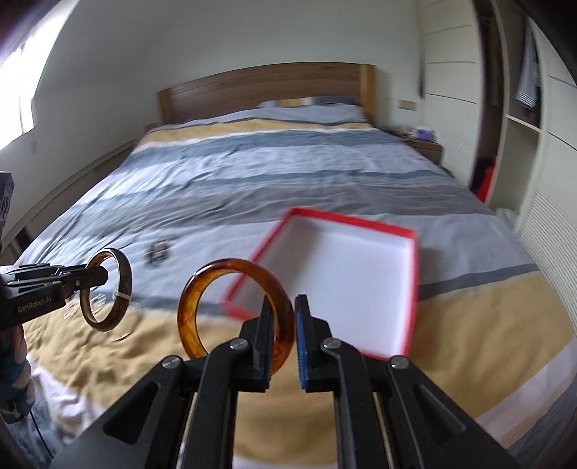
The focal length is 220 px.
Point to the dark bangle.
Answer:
(123, 307)

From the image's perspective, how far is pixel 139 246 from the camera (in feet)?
1.29

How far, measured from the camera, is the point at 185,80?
138.4 cm

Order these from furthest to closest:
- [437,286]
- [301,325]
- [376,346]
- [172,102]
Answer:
[172,102], [437,286], [376,346], [301,325]

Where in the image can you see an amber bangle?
(216,271)

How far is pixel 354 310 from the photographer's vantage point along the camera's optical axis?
10.09 inches

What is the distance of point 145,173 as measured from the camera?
82.2 centimetres

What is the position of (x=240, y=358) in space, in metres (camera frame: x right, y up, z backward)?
(-0.017, -0.042, -0.072)

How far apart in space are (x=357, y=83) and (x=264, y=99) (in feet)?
2.51

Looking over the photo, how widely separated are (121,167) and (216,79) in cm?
104.4

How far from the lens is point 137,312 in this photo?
0.27 metres

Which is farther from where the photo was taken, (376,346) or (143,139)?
(143,139)

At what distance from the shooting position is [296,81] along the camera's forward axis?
1390 millimetres

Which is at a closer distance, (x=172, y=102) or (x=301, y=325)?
(x=301, y=325)

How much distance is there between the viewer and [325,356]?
74 millimetres

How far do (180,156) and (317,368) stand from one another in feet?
3.81

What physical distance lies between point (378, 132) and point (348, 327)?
1.15m

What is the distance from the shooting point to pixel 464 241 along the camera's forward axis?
316 millimetres

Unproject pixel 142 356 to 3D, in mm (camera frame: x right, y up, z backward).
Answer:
(-183, -146, -212)
